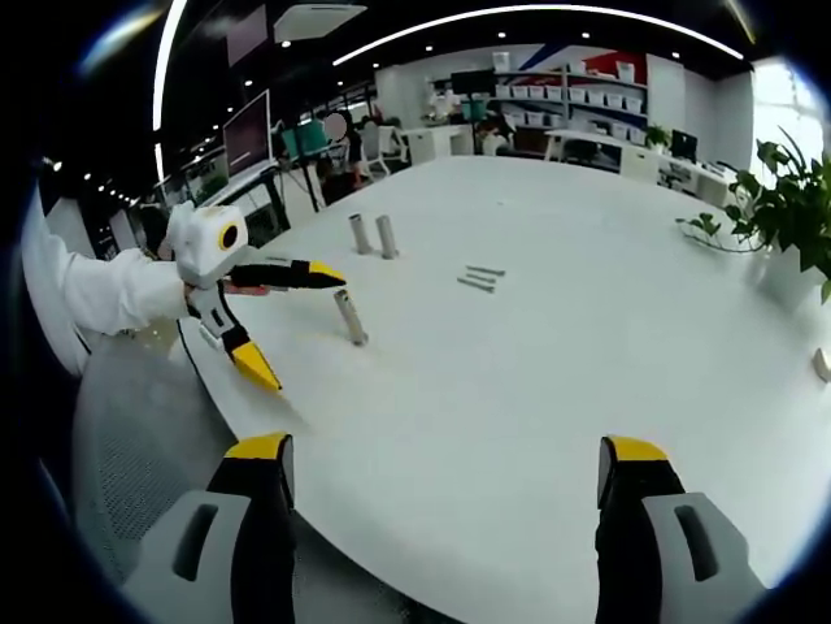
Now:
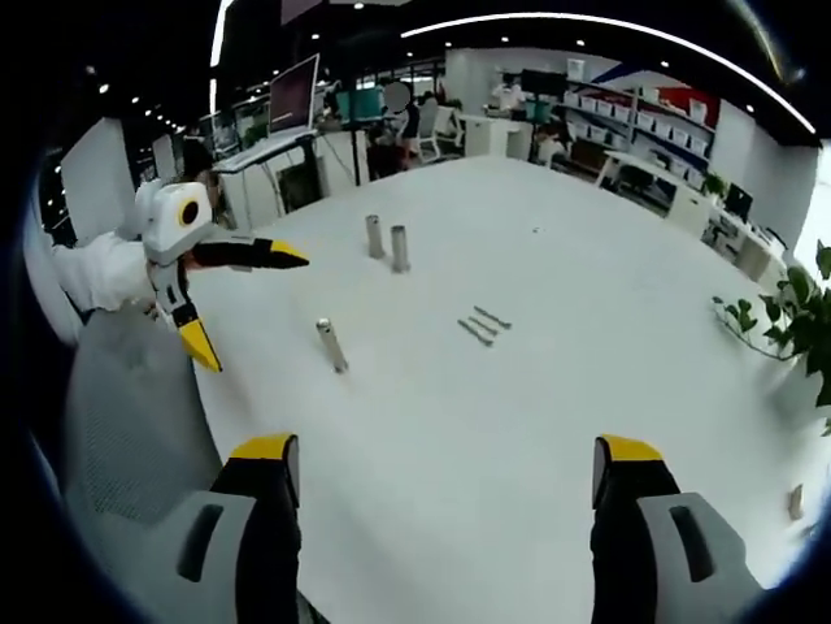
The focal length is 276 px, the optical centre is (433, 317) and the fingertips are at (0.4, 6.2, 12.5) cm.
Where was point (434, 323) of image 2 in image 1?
[435, 287]
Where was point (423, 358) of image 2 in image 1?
[435, 314]
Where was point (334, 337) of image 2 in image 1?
[352, 309]
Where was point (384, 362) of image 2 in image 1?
[400, 326]
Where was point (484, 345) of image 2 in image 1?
[486, 291]
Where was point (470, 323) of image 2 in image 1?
[468, 279]
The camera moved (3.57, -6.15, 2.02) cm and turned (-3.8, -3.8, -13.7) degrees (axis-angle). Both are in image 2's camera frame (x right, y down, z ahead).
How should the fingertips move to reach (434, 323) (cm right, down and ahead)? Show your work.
Same point in image 1: (435, 287)
Lens distortion: small
With the camera's turn undone = (435, 287) rotated by (3.8, 3.8, 13.7) degrees = (463, 272)
Shift in y = 272 − 323 = -51 px
Pixels from centre = 272 − 317 = -45 px
Depth = (focal length × move down − pixels from centre × move ahead) / shift = (276 × (-6.15) − (-45) × 2.02) / (-51) = (-1697.4 − (-90.9)) / (-51) = -1606.5 / (-51) = 31.5 cm
Right of the camera = (x − centre x) × depth / focal length = (434 − 433) × 31.5 / 276 = 0.1 cm
Down from the camera = (y − centre y) × depth / focal length = (323 − 317) × 31.5 / 276 = 0.7 cm
Offset = (right, down, depth) − fingertips = (0.1, 0.7, 31.5) − (0.4, 6.2, 12.5) = (-0.3, -5.5, 19.0) cm
Between the fingers? no
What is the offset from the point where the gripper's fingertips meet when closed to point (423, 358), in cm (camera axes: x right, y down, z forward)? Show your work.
Same point in image 1: (435, 314)
Lens distortion: small
With the camera's turn undone = (435, 314) rotated by (3.8, 3.8, 13.7) degrees = (456, 299)
Shift in y = 299 − 358 = -59 px
Pixels from centre = 299 − 317 = -18 px
Depth = (focal length × move down − pixels from centre × move ahead) / shift = (276 × (-6.15) − (-18) × 2.02) / (-59) = (-1697.4 − (-36.36)) / (-59) = -1661.04 / (-59) = 28.2 cm
Right of the camera = (x − centre x) × depth / focal length = (423 − 433) × 28.2 / 276 = -1.0 cm
Down from the camera = (y − centre y) × depth / focal length = (358 − 317) × 28.2 / 276 = 4.2 cm
Offset = (right, down, depth) − fingertips = (-1.0, 4.2, 28.2) − (0.4, 6.2, 12.5) = (-1.4, -2.0, 15.7) cm
Between the fingers? no
